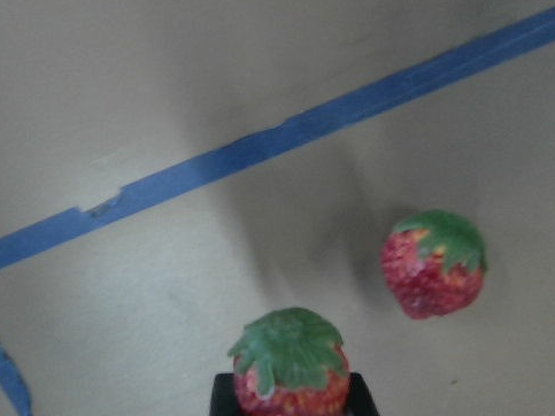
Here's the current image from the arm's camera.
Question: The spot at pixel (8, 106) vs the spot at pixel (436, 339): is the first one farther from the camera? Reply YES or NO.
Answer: NO

